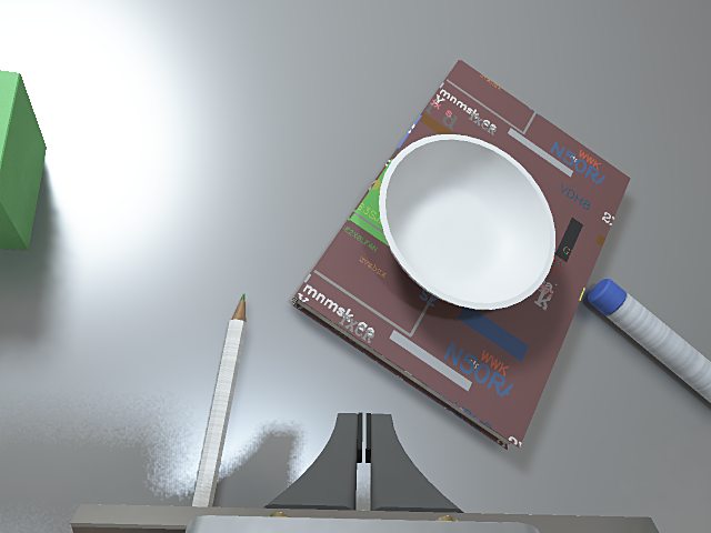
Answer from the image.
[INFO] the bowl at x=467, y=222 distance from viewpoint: 29.9 centimeters
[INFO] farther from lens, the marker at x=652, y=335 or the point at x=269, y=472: the marker at x=652, y=335
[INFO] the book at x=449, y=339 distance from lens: 27.7 centimeters
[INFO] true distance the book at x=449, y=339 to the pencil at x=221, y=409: 10.8 centimeters
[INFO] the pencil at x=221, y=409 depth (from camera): 24.2 centimeters
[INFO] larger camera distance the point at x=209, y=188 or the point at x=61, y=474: the point at x=209, y=188
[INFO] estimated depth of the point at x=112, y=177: 27.2 centimeters
